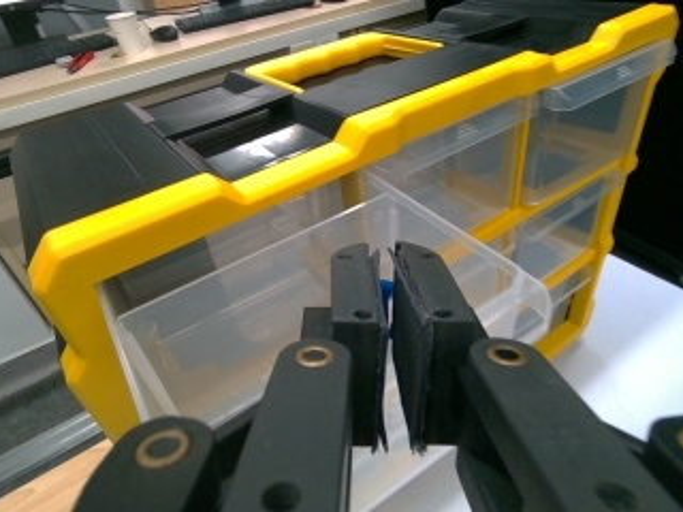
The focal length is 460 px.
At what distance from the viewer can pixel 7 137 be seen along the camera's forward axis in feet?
3.474

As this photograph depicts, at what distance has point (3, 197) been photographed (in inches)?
45.24

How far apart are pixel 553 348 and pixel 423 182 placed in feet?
0.936

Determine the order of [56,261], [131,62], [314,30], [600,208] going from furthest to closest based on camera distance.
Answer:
[314,30] → [131,62] → [600,208] → [56,261]

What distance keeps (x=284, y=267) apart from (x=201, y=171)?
50mm

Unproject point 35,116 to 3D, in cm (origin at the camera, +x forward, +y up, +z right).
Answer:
(105.0, 32.3, -70.8)

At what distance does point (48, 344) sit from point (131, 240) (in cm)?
147.4

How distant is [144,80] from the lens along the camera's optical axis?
44.39 inches

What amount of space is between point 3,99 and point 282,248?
48.23 inches

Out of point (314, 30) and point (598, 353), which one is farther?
point (314, 30)

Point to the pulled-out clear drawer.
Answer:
(308, 289)

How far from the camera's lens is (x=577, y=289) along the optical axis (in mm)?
414

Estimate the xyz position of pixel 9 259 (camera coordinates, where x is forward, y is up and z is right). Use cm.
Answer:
(121.1, -0.8, -88.5)

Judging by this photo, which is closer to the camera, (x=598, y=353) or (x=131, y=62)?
(x=598, y=353)

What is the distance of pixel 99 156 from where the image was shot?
0.203 meters

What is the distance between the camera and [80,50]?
127.1 centimetres

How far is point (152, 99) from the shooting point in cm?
116.6

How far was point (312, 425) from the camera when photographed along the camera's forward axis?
2.24 inches
